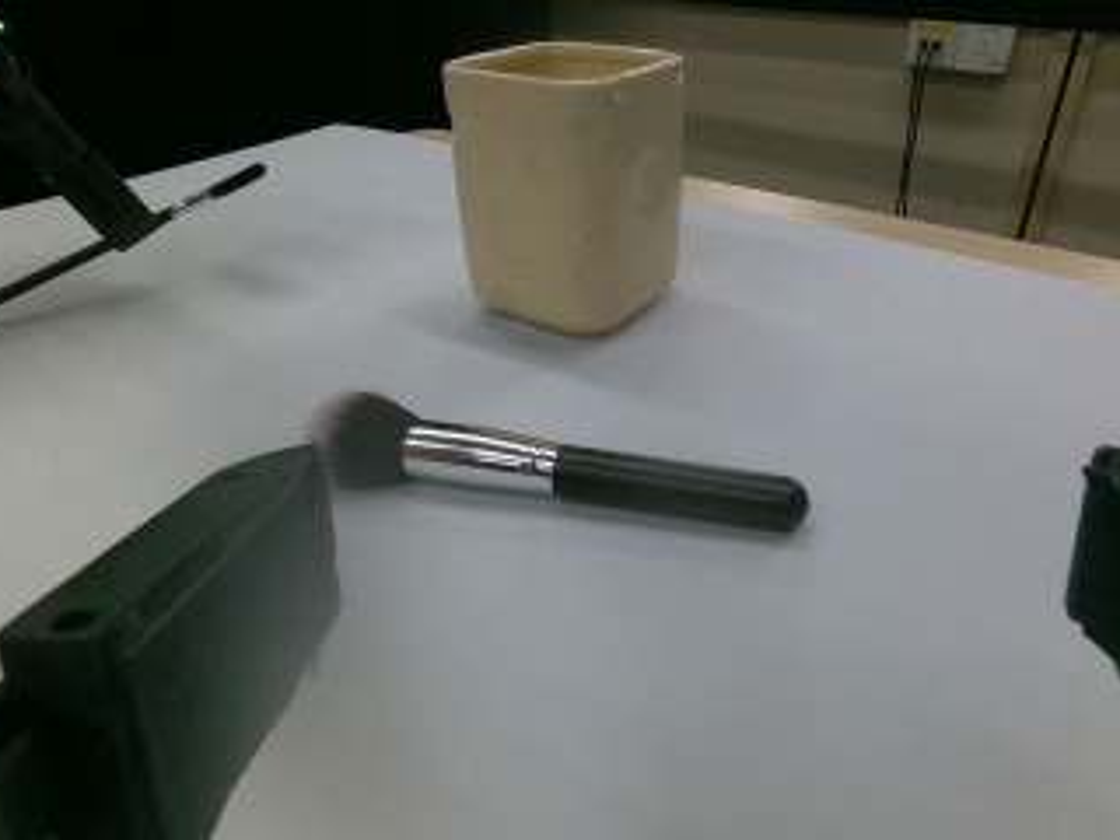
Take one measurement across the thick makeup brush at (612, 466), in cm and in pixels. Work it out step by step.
True size: about 16.4 cm
Edge pixels: (312, 436), (799, 485)
Apparent size = sqrt((799 - 312)^2 + (485 - 436)^2) = 489 px
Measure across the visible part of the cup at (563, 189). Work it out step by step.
True size: about 9.7 cm
Edge pixels: (460, 189), (680, 189)
Apparent size = 680 - 460 = 220 px
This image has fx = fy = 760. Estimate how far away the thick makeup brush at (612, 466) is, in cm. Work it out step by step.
Depth = focal length * true size / apparent size = 760 * 16.4 / 489 = 25.5 cm
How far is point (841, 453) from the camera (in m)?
0.273
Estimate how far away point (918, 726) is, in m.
0.185
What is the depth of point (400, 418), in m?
0.259
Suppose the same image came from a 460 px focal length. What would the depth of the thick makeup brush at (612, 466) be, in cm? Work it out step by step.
Depth = focal length * true size / apparent size = 460 * 16.4 / 489 = 15.4 cm
